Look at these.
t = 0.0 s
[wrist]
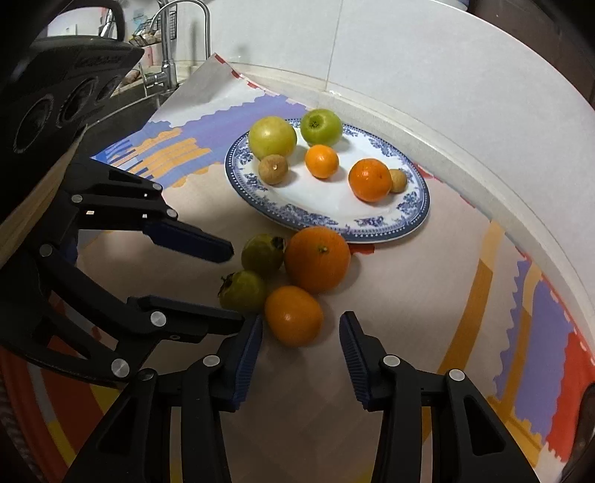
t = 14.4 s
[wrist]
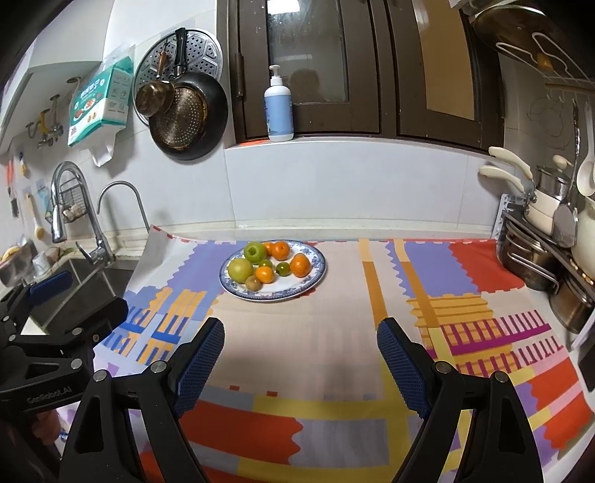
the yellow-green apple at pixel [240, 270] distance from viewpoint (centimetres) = 42.0
